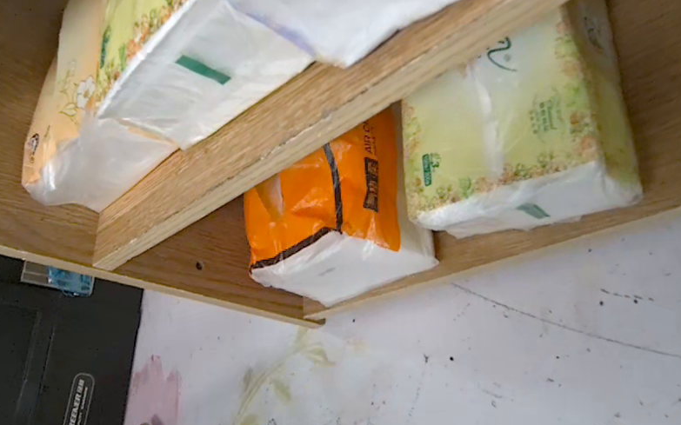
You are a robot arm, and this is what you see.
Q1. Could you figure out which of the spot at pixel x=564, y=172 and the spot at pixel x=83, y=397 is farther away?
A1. the spot at pixel x=83, y=397

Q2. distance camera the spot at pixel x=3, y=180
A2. approximately 11.0 inches

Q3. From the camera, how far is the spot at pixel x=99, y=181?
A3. approximately 10.5 inches

